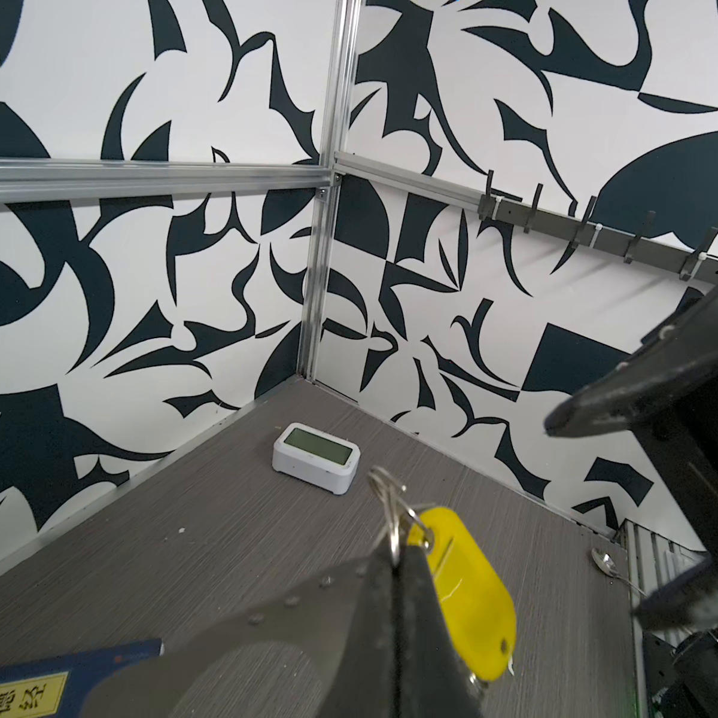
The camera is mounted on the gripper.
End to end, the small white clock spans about 14.1 centimetres.
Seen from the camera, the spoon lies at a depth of 65.6 centimetres.
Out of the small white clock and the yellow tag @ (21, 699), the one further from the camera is the small white clock.
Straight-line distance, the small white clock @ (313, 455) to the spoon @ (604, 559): 50.1 centimetres.
